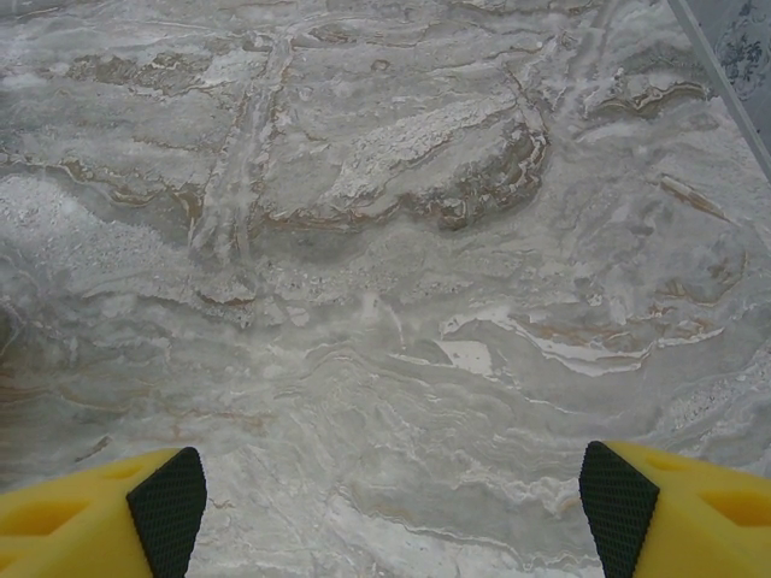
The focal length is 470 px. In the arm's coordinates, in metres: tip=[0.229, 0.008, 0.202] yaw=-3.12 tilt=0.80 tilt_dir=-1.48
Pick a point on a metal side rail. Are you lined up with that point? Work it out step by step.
Metal side rail: pixel (723, 72)
Where the gripper would land, going straight down: (416, 464)
Gap right in the picture ≈ 0.240 m
Gap up in the picture ≈ 0.267 m
Picture right, in the arm's axes = (cos(yaw), sin(yaw)) = (cos(-3.12), sin(-3.12)) = (-1.000, -0.022)
Picture up, in the arm's axes = (-sin(yaw), cos(yaw)) = (0.022, -1.000)
Move = gap right × picture right + gap up × picture up = 0.240 × (-1.000, -0.022) + 0.267 × (0.022, -1.000) = (-0.234, -0.272) m
New position = tip + move = (0.229, 0.008) + (-0.234, -0.272) = (-0.005, -0.264) m
Distance to move = √((-0.234)² + (-0.272)²) = 0.359 m
Lined up (within 0.02 m)? 0.359 ≥ 0.02, so no
